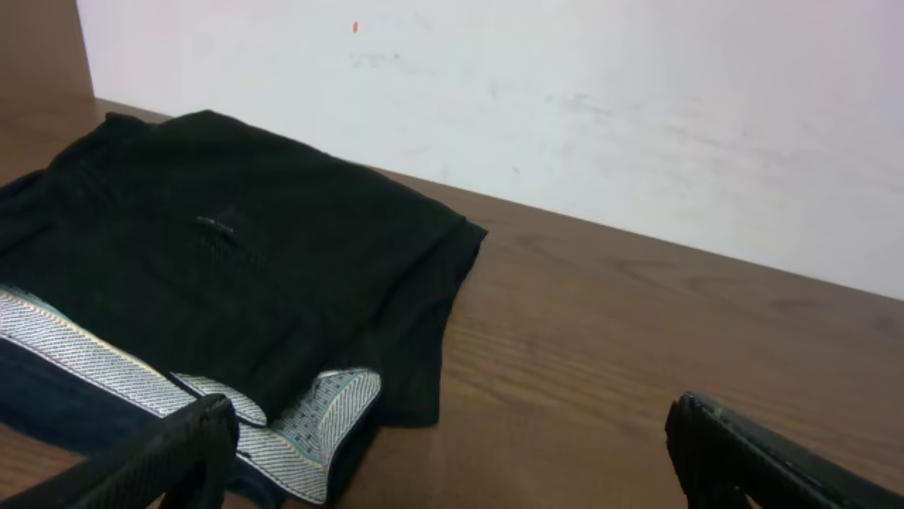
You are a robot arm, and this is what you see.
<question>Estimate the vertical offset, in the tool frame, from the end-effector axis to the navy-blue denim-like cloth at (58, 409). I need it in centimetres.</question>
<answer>Down: 10.0 centimetres</answer>
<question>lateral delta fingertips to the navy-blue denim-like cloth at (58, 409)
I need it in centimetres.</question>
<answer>Left: 20.3 centimetres</answer>
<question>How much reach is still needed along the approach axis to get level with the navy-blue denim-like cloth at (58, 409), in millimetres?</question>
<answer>~102 millimetres</answer>
